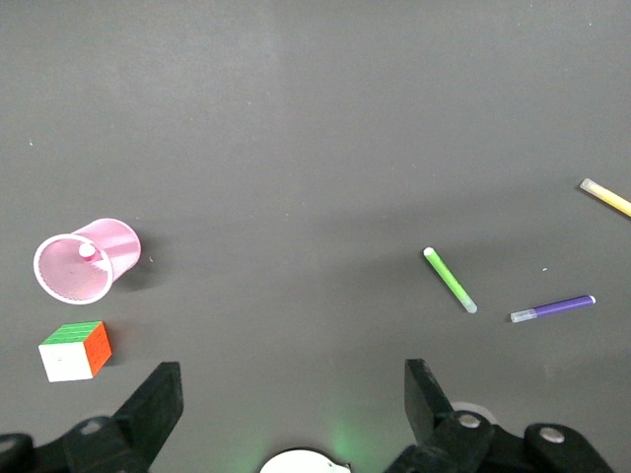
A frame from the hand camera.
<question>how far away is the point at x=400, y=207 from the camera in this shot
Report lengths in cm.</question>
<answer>54.6</answer>
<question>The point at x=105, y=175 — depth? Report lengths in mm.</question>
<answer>515</answer>
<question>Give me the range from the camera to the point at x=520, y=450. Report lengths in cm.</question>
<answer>9.8</answer>
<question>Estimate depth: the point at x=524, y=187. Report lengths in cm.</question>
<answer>54.6</answer>
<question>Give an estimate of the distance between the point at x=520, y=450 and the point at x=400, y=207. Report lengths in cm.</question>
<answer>46.4</answer>
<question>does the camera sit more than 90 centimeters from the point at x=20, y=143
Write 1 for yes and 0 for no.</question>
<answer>0</answer>
